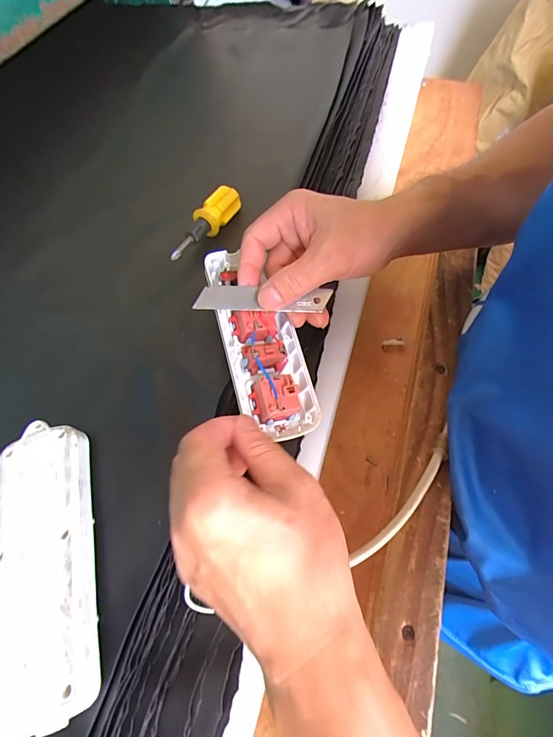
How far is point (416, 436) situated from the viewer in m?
0.287

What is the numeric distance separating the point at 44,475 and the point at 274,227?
0.741 feet

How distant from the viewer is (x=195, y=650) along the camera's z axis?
0.219 metres

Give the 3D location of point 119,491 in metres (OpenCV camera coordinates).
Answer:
(-0.102, 0.080, 0.244)

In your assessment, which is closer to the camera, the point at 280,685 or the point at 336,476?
the point at 280,685

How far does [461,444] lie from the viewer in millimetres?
260

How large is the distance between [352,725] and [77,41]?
2.473 ft

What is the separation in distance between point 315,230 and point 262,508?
0.194 m

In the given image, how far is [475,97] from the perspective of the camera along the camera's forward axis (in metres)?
0.605

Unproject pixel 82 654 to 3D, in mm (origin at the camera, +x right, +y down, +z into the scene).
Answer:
(-97, 143, 188)

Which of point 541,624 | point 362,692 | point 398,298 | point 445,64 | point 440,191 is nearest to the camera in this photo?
point 362,692

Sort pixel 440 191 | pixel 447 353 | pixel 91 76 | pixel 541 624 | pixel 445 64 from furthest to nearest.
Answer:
pixel 445 64 → pixel 91 76 → pixel 447 353 → pixel 440 191 → pixel 541 624

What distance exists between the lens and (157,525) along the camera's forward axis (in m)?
0.232

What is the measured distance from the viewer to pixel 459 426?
0.262 metres

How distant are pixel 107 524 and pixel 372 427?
0.220m

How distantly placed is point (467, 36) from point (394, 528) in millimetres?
2107

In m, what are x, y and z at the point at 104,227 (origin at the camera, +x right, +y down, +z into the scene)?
(-0.172, -0.141, 0.375)

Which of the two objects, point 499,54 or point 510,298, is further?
point 499,54

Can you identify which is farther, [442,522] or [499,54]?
[499,54]

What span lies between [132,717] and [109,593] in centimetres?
6.0

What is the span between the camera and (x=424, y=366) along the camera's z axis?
1.034 feet

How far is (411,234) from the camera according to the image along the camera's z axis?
0.280 metres

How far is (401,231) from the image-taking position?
0.270m
